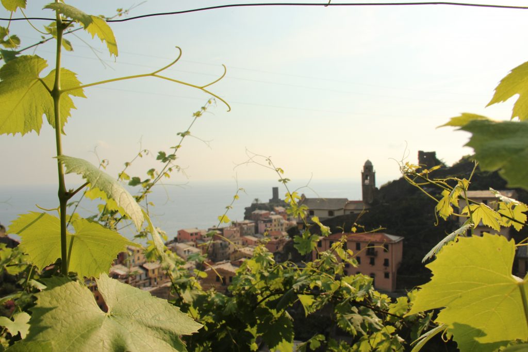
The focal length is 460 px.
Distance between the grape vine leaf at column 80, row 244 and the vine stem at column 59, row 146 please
About 0.128 m, straight-line.

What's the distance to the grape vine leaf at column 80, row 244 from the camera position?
Around 0.592 m.

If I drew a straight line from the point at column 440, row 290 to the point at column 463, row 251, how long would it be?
They're about 0.053 m apart.

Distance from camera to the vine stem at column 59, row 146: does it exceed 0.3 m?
Yes

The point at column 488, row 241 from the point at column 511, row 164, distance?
The distance is about 0.099 m.

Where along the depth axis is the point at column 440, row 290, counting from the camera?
Estimated at 0.539 m.

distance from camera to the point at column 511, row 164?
Depth: 0.487 m.

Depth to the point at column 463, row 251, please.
Roughly 0.535 m.

